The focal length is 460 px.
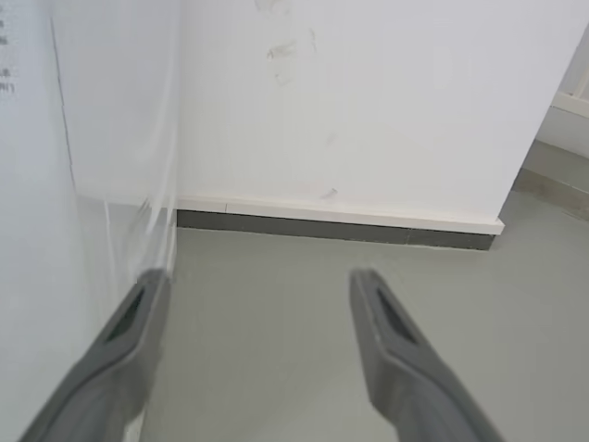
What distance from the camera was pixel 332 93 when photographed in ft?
2.829

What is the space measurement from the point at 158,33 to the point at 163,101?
0.086 meters

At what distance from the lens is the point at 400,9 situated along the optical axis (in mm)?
802

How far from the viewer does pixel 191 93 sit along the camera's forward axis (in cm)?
84.1

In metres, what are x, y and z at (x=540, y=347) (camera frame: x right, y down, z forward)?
(0.427, 0.220, 0.816)

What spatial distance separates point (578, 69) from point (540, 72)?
62.6 centimetres

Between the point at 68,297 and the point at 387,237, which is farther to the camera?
the point at 387,237

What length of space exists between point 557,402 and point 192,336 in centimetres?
57.7

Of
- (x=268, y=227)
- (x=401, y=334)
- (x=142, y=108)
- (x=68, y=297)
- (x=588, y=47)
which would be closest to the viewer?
(x=401, y=334)

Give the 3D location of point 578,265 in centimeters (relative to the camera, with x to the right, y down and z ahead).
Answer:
(63.0, 10.0, 106.4)

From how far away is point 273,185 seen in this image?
3.124 feet

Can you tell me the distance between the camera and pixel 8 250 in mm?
257

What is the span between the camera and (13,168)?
23.0 centimetres

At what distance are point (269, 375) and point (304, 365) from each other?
0.060 m

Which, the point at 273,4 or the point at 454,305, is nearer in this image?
the point at 273,4

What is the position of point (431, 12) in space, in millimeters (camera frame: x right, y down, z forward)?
(225, -346, 808)

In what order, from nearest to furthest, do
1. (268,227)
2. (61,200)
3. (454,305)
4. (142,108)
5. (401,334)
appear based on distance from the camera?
(401,334)
(61,200)
(142,108)
(454,305)
(268,227)

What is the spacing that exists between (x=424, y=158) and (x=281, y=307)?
415 mm

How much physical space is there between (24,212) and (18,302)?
0.073 metres

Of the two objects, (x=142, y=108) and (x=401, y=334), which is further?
(x=142, y=108)

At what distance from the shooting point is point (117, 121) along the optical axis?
1.094 feet

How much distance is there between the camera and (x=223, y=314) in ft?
2.533

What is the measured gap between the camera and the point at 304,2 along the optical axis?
78.2 centimetres
